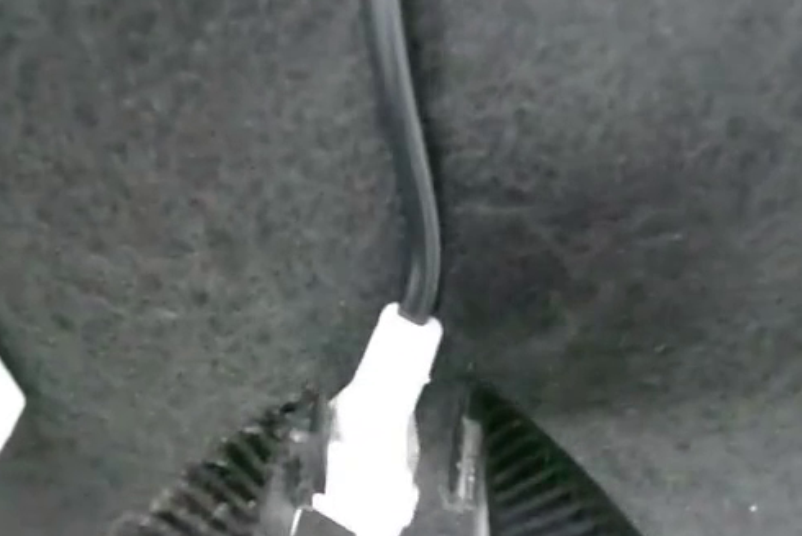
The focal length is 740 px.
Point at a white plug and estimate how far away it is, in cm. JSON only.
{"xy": [369, 497], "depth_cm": 12.4}
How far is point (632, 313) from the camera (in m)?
0.107
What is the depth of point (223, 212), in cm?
9.7
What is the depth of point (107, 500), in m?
0.144
